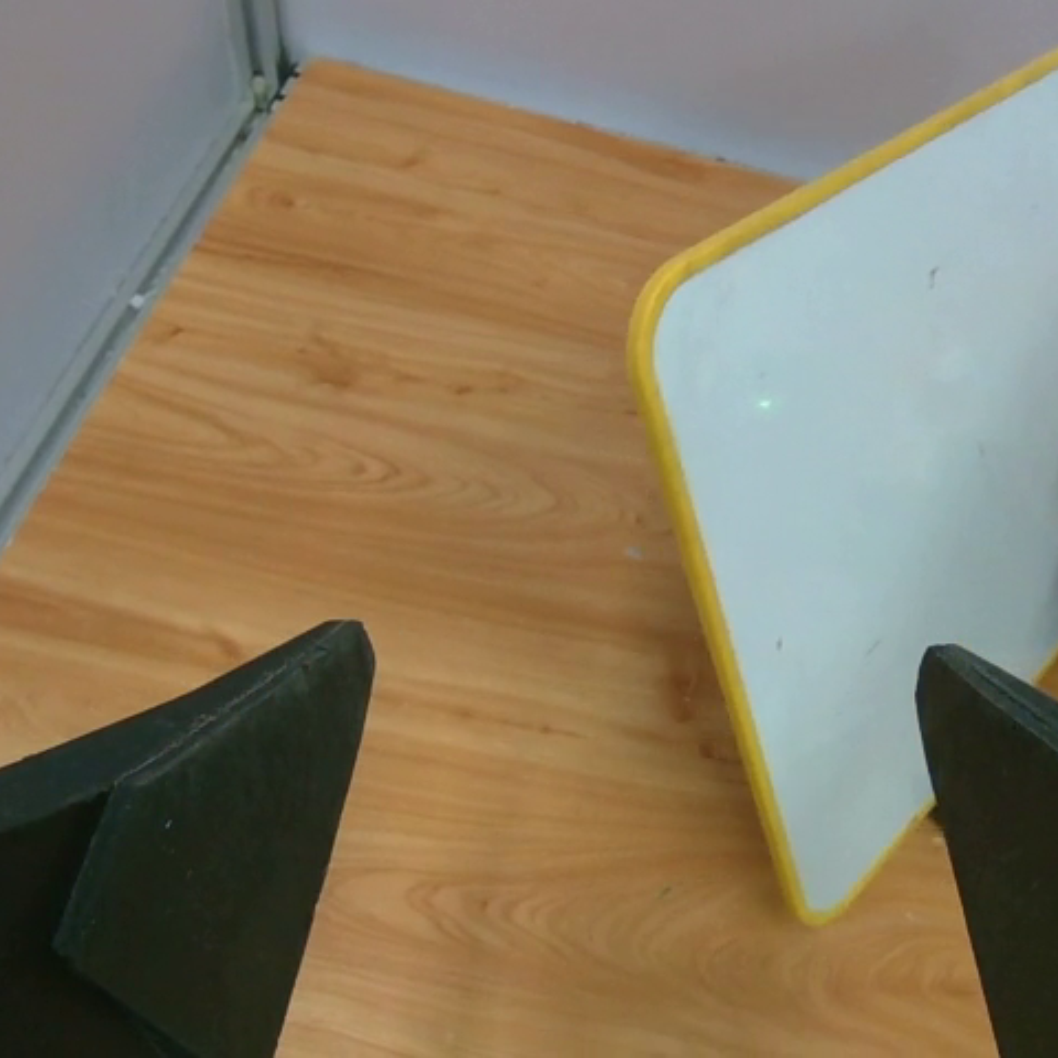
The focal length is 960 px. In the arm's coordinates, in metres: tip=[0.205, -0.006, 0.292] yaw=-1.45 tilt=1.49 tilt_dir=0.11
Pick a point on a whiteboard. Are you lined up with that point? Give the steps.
Whiteboard: pixel (904, 342)
Going straight down, the gripper lands at: (512, 984)
Error right in the image ~ 0.103 m
Error up in the image ~ 0.177 m
Image right, in the arm's axes = (cos(yaw), sin(yaw)) = (cos(-1.45), sin(-1.45)) = (0.121, -0.993)
Image up, in the arm's axes = (-sin(yaw), cos(yaw)) = (0.993, 0.121)
Move = error right * image right + error up * image up = 0.103 * (0.121, -0.993) + 0.177 * (0.993, 0.121) = (0.188, -0.081) m
Goal = tip + move = (0.205, -0.006) + (0.188, -0.081) = (0.393, -0.087) m
Distance to move = sqrt(0.188**2 + (-0.081)**2) = 0.205 m
Lined up (within 0.02 m)? 0.205 >= 0.02, so no
